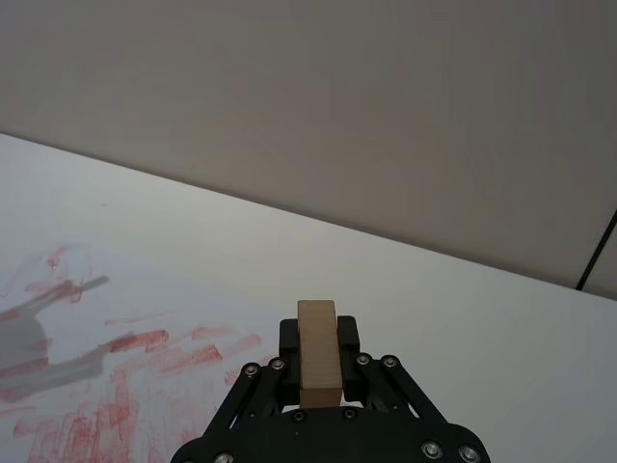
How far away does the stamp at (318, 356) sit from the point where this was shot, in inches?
6.2 in
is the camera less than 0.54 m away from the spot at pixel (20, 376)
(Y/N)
Y
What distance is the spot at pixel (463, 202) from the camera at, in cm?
34.6 cm
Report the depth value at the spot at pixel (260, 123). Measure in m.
0.405 m
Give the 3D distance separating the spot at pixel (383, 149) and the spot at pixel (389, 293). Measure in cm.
13.3 cm
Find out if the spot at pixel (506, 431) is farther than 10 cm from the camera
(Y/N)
Y
